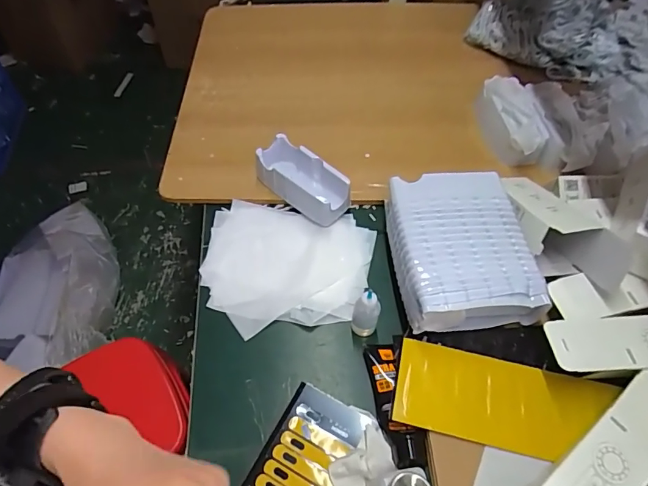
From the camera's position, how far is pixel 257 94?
2.993 ft

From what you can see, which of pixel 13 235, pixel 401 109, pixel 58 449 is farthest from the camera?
pixel 13 235

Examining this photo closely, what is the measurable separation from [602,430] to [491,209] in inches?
11.69

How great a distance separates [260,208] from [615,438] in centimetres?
55.5

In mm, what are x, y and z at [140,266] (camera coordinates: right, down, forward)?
(-633, 83, 1473)

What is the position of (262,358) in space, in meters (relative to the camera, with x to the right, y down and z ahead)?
(-0.086, 0.160, 0.592)

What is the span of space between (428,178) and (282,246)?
0.796 feet

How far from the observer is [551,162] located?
774 mm

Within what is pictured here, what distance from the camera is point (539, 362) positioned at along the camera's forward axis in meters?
0.57

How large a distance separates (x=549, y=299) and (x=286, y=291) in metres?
0.34

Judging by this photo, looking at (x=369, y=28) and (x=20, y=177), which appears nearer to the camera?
(x=369, y=28)

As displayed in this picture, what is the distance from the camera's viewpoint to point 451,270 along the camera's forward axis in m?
0.56

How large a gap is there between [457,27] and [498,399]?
2.721ft

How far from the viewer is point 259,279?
0.67m

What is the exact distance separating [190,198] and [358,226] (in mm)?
286

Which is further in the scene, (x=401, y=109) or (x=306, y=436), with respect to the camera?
(x=401, y=109)

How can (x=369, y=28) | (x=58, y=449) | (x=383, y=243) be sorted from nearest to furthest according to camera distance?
(x=58, y=449)
(x=383, y=243)
(x=369, y=28)

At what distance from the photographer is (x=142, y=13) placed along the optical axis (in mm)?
2295

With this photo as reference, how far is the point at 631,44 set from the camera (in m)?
0.99

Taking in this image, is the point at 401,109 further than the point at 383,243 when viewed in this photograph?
Yes

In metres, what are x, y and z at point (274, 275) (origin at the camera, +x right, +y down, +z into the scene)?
(-0.077, 0.052, 0.671)

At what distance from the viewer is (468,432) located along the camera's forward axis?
51.7cm

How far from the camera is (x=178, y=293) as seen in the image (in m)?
1.43
